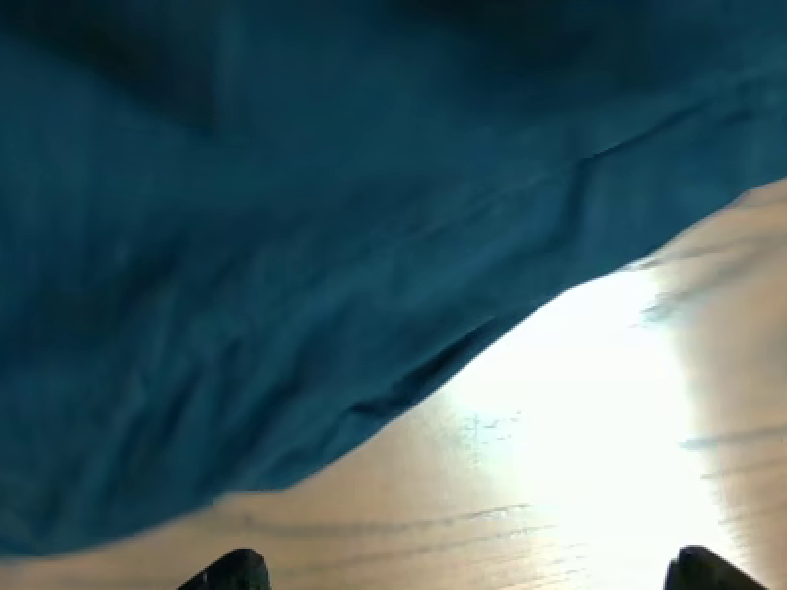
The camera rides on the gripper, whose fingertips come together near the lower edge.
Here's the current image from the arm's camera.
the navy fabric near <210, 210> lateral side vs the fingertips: left
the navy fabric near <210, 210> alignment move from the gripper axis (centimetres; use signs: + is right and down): -6.5, -3.4
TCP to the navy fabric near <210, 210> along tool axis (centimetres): 9.0
